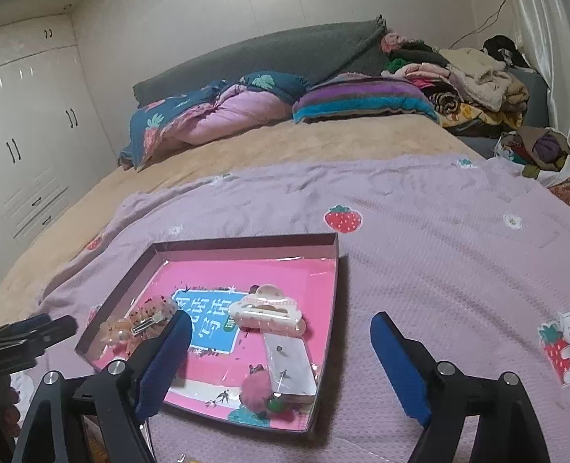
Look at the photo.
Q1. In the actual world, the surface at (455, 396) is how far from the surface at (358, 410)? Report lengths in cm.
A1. Around 14.3cm.

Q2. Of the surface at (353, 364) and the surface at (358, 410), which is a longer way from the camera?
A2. The surface at (353, 364).

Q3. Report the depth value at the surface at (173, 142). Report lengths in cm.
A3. Around 119.7cm.

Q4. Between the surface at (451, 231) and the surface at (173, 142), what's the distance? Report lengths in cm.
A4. Around 129.4cm.

